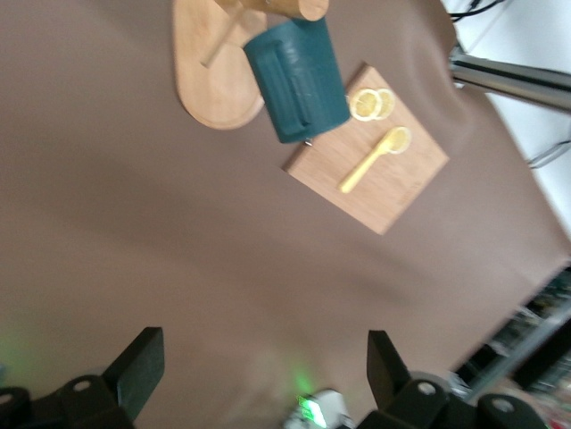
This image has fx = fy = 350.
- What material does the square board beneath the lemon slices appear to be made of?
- The square board appears to be made of wood.
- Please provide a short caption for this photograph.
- Kitchen items on a brown surface
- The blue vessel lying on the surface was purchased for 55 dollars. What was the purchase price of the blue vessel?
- 55 dollars
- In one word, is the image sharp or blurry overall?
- Blurry
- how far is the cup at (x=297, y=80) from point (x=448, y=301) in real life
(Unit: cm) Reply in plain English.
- Around 114.4 cm.
